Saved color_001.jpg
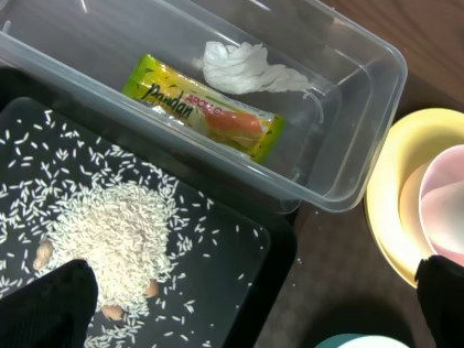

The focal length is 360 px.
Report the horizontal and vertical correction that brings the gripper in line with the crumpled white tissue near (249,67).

The move is 0.4 centimeters left and 0.1 centimeters up.

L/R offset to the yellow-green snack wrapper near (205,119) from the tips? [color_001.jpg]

4.2 centimeters left, more or less.

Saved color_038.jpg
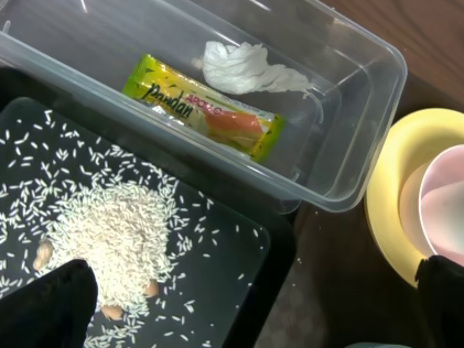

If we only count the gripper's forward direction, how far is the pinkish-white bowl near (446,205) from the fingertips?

Roughly 18.0 centimeters.

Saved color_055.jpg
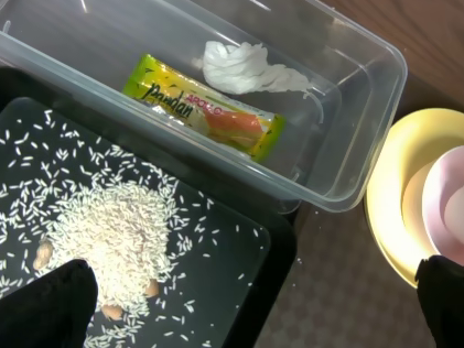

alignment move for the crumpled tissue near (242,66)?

0.9 centimeters left and 0.3 centimeters up to line up with the crumpled tissue near (242,66).

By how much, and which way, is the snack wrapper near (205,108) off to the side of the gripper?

4.2 centimeters left.

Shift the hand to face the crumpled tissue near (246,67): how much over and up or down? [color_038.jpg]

Slide 0.7 centimeters left and 0.2 centimeters up.

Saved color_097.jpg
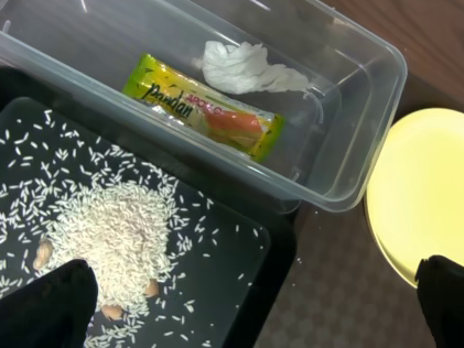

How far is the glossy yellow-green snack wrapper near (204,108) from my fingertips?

22.8 centimeters away.

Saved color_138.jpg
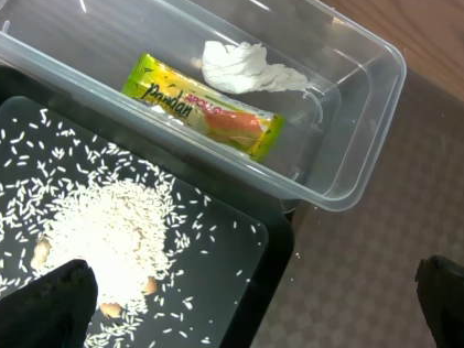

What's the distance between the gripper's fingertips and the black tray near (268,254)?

That's about 22.3 centimeters.

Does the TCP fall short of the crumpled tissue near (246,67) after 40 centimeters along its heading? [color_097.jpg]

No

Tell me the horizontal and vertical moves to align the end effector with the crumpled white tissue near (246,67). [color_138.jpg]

Move the gripper 0.7 centimeters left and 0.1 centimeters up.

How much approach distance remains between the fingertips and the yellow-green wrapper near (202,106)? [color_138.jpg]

It's 22.3 centimeters.

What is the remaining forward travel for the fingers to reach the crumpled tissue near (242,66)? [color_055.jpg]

Roughly 23.2 centimeters ahead of the tips.

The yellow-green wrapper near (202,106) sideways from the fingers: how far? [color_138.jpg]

Maybe 4.5 centimeters left.

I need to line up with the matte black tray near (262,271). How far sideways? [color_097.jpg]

0.7 centimeters right, approximately.

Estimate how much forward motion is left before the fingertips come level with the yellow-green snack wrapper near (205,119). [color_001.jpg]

21.9 centimeters more.

